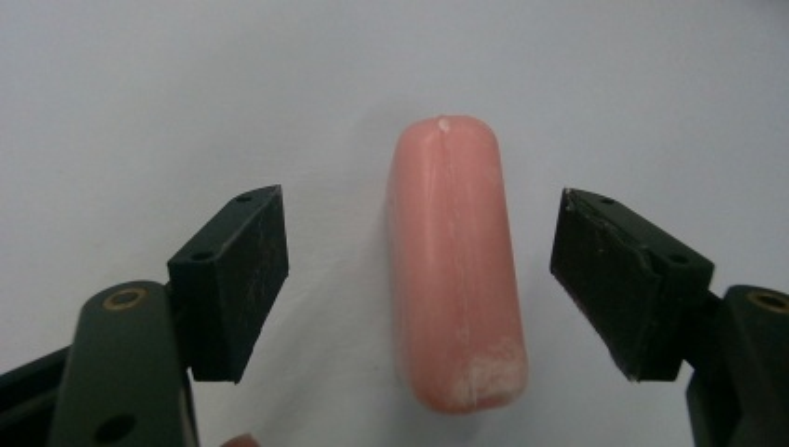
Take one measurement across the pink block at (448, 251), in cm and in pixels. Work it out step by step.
True span ≈ 7.6 cm
Endpoints: (431, 120), (469, 410)
Span in the image = sqrt((469 - 431)^2 + (410 - 120)^2) = 292 px
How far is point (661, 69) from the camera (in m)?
0.19
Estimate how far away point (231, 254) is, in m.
0.08
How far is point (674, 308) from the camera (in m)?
0.07
